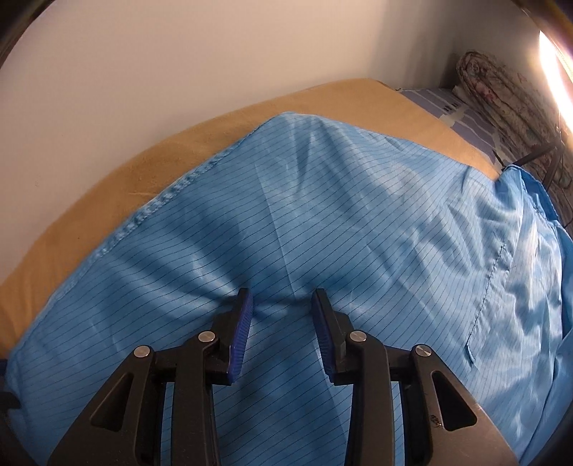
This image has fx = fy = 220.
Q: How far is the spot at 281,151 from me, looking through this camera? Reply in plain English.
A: The z-distance from the camera to the spot at 281,151 is 15.5 centimeters.
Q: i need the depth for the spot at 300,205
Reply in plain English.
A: From where the picture was taken, the spot at 300,205 is about 13.2 centimeters away.
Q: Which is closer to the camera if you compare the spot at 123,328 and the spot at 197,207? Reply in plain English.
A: Looking at the spot at 123,328 and the spot at 197,207, the camera sits closer to the spot at 123,328.
